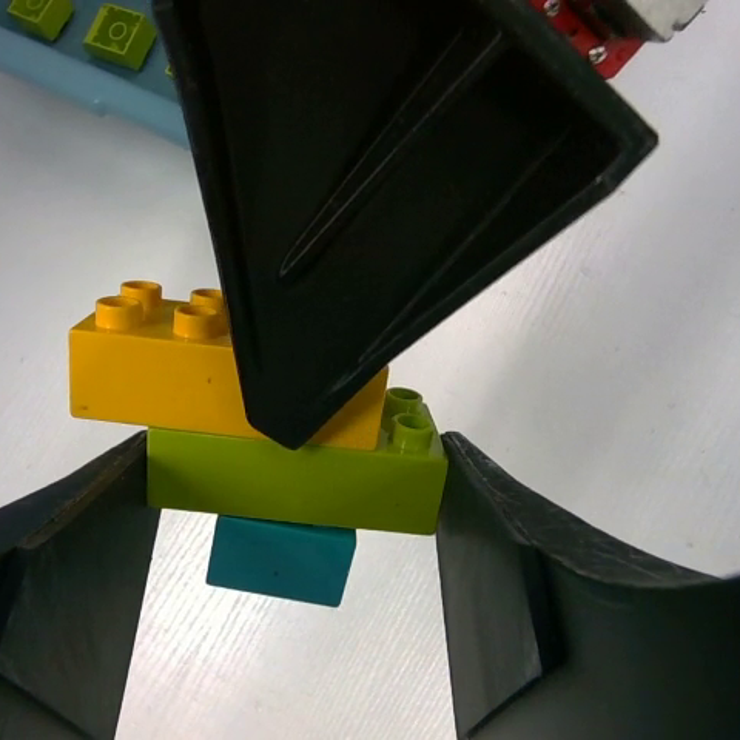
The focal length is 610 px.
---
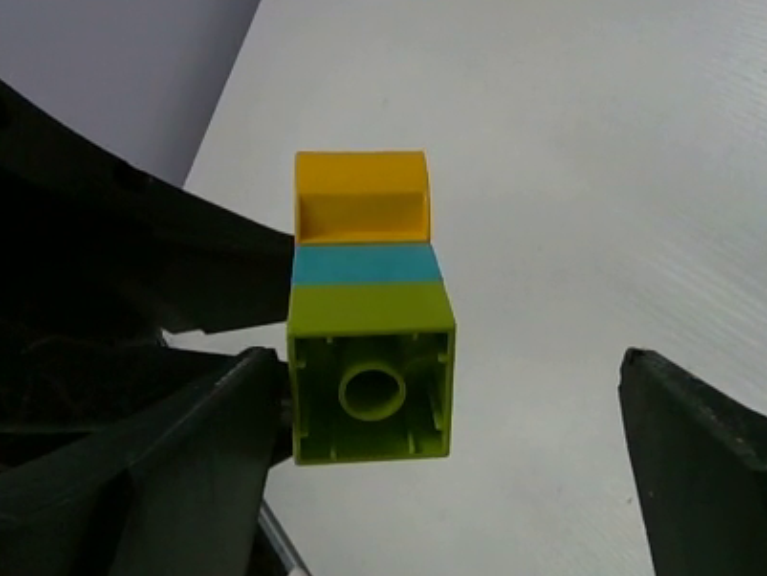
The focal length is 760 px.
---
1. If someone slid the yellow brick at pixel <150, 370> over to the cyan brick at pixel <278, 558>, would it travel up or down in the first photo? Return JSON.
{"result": "down"}
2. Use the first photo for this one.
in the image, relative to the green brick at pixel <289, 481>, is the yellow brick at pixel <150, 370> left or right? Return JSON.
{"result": "left"}
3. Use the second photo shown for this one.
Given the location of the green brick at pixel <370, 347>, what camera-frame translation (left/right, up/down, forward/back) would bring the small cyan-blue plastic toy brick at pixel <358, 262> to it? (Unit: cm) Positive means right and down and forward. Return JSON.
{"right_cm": 0.4, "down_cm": 1.6, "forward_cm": -1.9}
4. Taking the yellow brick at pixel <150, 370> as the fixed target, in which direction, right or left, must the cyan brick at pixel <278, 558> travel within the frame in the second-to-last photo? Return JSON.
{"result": "left"}
